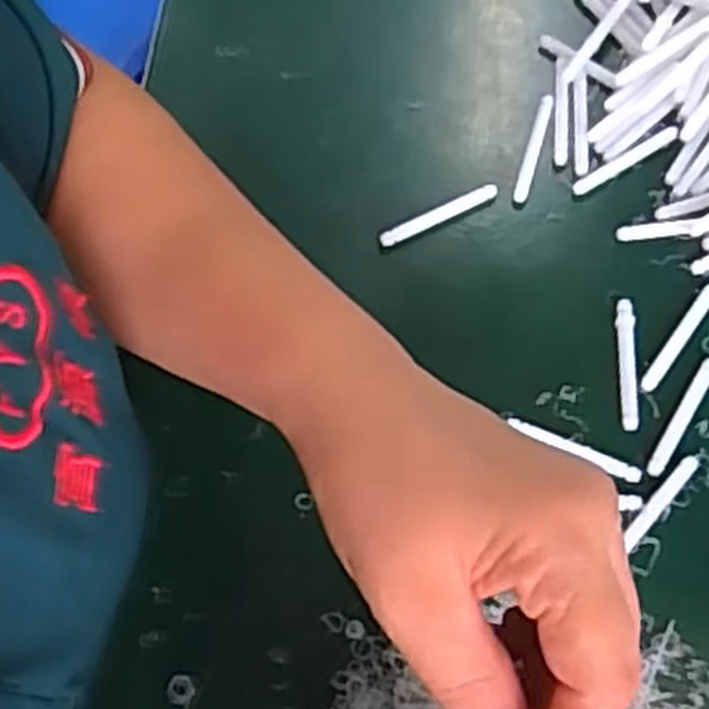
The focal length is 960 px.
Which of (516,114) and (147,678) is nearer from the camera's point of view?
(147,678)

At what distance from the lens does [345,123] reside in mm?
469

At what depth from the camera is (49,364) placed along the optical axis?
26.8cm

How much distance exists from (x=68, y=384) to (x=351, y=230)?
0.666 ft

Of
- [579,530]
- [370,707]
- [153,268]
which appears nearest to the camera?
[579,530]

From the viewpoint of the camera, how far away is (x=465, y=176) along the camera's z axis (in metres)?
0.454

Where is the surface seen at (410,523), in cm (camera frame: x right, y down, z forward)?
(1.5, 4.5, 25.5)

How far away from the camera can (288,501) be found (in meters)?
0.401

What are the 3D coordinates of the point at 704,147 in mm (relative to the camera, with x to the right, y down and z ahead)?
(163, -96, 448)

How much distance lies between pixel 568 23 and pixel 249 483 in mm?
279

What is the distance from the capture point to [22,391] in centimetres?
25.6

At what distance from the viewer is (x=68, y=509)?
26.3cm

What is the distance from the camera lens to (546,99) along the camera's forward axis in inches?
18.32

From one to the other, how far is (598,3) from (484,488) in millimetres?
327

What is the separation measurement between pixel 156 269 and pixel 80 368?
0.166 feet

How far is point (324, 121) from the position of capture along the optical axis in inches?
18.54

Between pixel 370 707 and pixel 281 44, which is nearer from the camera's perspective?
pixel 370 707

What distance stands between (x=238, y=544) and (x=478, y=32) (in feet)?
0.915

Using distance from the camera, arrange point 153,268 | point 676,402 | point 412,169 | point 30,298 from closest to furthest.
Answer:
point 30,298, point 153,268, point 676,402, point 412,169

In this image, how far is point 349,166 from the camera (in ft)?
1.519

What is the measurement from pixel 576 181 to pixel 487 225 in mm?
48

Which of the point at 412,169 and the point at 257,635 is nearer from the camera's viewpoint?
the point at 257,635

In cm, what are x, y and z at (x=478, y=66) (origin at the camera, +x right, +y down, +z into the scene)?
(6.1, -14.2, 47.9)
